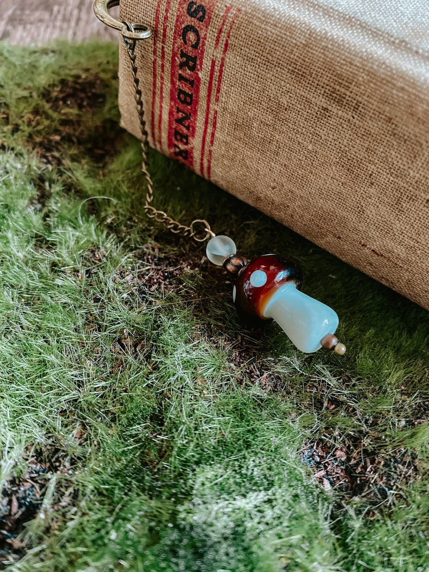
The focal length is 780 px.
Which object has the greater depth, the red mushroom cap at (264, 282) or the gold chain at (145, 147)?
The gold chain.
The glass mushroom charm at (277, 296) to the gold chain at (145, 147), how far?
54 millimetres.
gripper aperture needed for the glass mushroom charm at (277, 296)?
14 millimetres.
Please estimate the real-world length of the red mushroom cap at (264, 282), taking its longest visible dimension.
15 millimetres.
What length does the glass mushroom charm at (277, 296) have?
36 millimetres.
